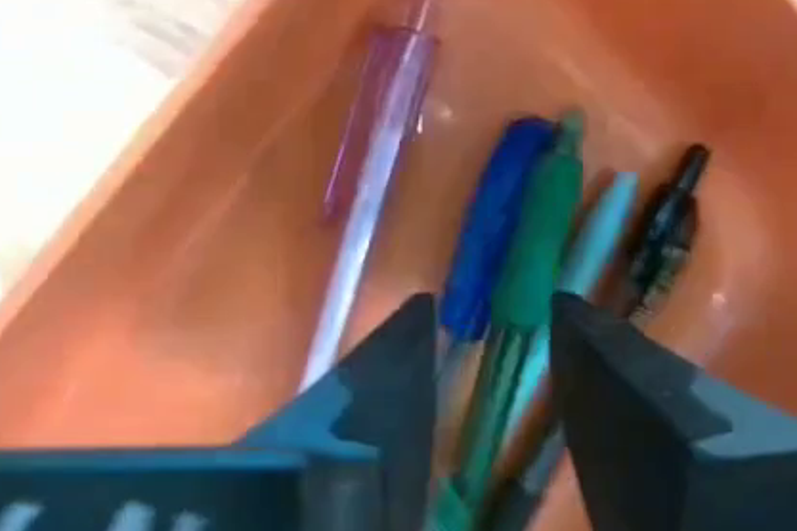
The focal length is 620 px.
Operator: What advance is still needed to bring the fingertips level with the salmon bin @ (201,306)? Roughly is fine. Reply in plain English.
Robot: The salmon bin @ (201,306): 1 in.
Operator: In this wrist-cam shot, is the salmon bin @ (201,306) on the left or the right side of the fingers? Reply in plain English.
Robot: Left!
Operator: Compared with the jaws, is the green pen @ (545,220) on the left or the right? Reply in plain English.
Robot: Easy: right.
